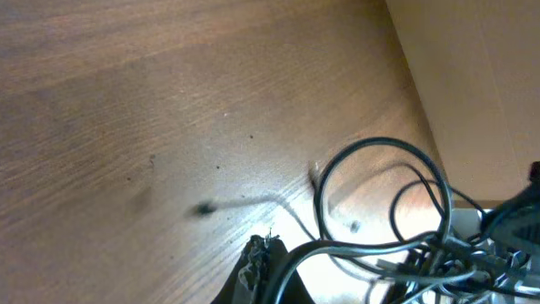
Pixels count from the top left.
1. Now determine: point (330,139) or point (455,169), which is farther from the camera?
point (455,169)
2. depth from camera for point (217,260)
about 365 mm
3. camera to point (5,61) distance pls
about 259 mm
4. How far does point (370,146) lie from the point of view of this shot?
about 635 mm
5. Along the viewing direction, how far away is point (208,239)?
about 362 mm
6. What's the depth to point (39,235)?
about 258 mm
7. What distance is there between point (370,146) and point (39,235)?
about 570 mm
